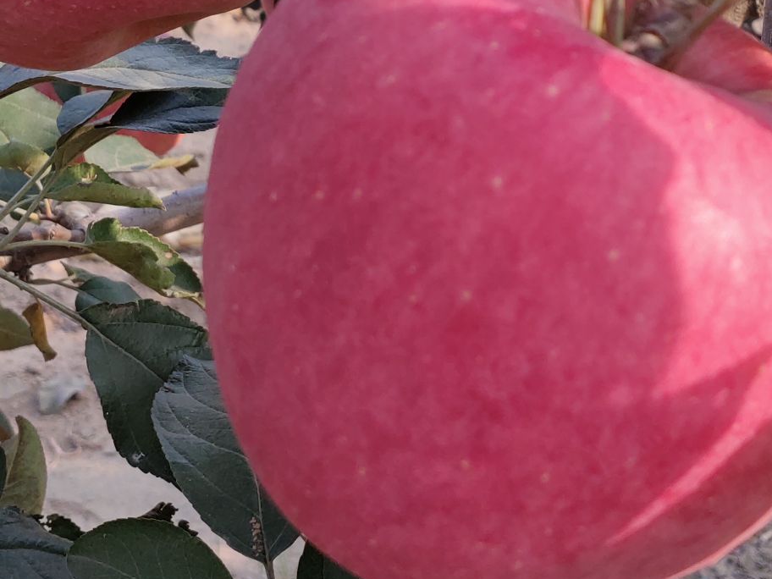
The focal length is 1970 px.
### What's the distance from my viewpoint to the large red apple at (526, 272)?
25.1cm

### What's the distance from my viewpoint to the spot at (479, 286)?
25.2cm

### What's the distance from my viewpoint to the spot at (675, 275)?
25.2cm

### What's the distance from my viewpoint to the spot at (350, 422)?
26.2cm

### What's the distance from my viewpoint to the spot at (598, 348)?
25.3cm

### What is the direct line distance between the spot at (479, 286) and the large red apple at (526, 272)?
0.6cm

